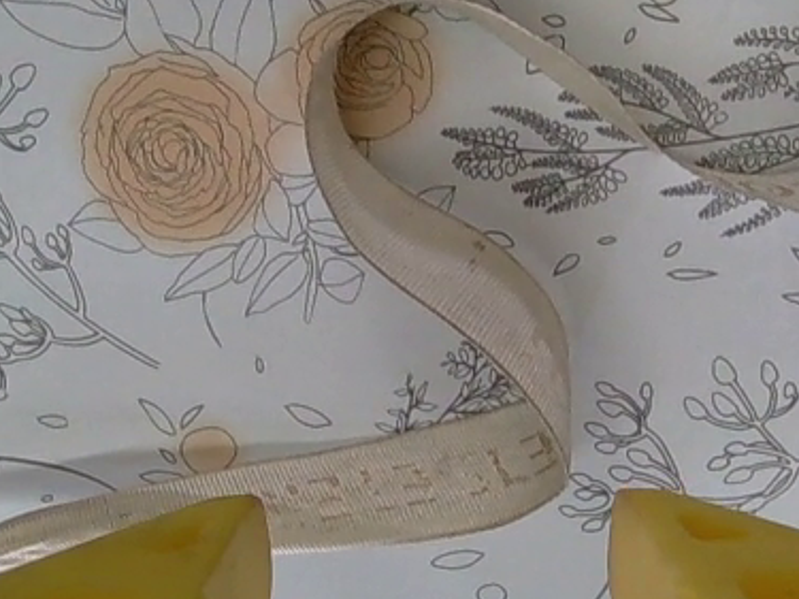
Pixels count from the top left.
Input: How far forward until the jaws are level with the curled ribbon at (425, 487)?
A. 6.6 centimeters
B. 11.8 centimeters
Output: A. 6.6 centimeters
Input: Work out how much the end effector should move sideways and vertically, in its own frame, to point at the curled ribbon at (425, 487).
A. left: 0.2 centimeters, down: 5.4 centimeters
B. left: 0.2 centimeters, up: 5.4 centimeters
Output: A. left: 0.2 centimeters, down: 5.4 centimeters
